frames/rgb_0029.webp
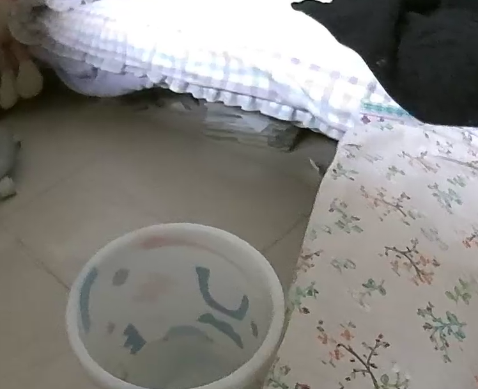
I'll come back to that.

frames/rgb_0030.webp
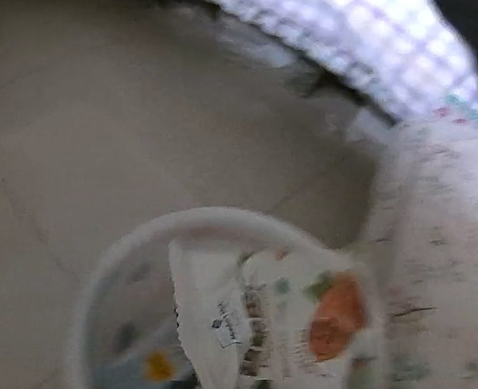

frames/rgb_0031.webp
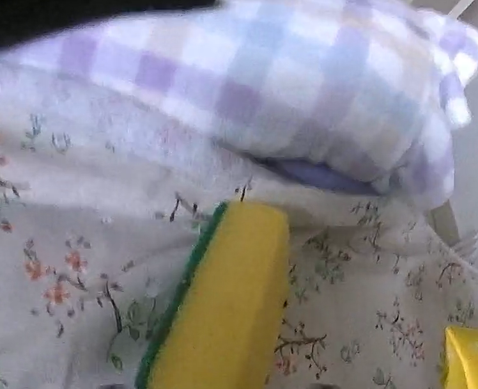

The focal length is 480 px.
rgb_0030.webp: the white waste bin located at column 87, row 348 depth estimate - 171 millimeters
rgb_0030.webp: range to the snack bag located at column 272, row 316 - 116 millimeters
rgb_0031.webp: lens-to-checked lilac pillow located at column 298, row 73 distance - 167 millimeters
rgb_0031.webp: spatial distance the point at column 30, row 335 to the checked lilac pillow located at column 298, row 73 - 156 millimeters
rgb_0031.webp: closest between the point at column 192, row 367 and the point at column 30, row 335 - the point at column 192, row 367
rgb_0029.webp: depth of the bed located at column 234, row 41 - 761 millimeters
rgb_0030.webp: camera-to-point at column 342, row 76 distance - 614 millimeters
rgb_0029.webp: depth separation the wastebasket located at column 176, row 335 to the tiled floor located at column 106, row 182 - 512 millimeters
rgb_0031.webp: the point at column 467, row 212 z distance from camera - 1239 millimeters
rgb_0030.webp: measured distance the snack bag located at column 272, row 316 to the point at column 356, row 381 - 145 millimeters
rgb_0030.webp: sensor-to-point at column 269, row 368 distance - 105 millimeters
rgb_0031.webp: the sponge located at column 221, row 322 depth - 120 millimeters
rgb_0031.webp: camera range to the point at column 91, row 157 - 168 millimeters
